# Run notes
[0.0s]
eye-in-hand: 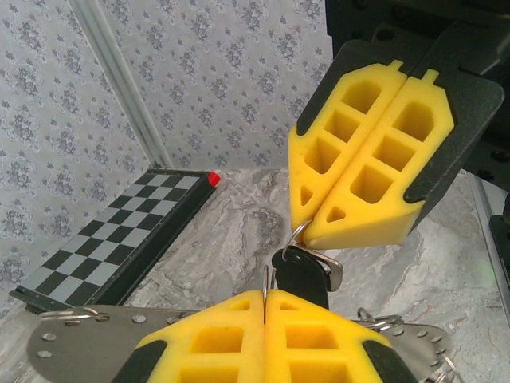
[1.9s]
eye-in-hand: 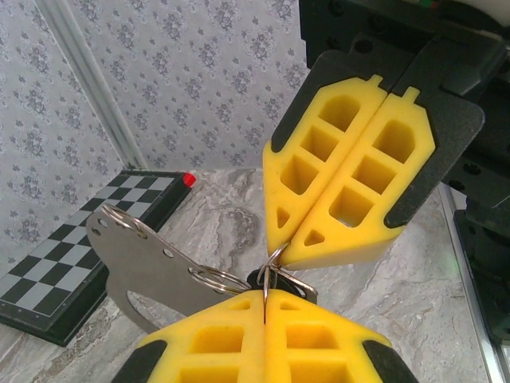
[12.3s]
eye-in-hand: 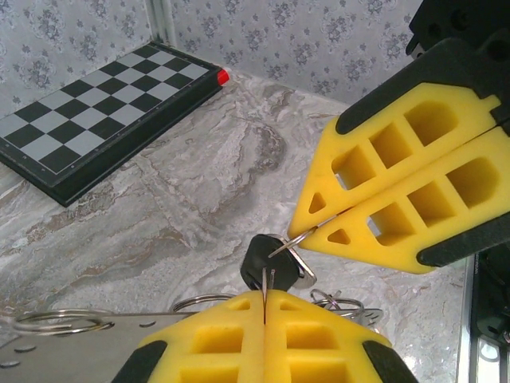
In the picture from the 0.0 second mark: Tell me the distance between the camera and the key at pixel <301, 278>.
About 5 inches
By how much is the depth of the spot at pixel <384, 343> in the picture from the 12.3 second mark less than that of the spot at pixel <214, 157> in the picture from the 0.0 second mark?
31 inches
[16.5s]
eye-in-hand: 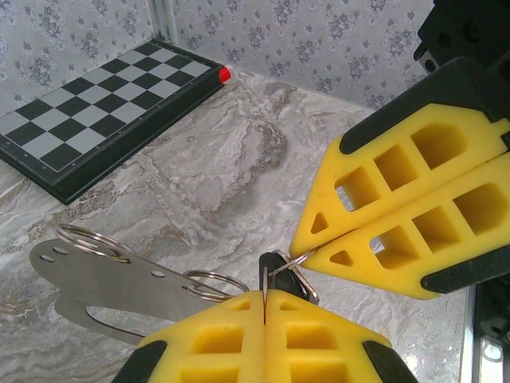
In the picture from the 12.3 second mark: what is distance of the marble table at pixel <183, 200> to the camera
About 17 inches
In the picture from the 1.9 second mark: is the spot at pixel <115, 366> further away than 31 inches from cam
No
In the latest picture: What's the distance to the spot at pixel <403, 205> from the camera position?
About 3 inches
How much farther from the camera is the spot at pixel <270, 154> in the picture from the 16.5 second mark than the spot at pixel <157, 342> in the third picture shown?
17 inches
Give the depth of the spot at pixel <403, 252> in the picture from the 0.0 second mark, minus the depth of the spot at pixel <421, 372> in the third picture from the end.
5 inches
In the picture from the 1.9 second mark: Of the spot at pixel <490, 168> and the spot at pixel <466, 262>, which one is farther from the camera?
The spot at pixel <466, 262>
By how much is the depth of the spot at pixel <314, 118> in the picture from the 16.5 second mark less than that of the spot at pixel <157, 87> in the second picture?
6 inches
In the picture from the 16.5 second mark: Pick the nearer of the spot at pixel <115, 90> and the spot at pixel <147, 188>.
The spot at pixel <147, 188>
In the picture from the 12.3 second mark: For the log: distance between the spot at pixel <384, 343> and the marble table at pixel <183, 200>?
About 16 inches
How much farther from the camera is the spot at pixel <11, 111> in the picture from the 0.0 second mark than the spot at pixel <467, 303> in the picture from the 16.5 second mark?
8 inches
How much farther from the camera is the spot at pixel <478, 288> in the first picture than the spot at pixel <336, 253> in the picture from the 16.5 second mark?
11 inches
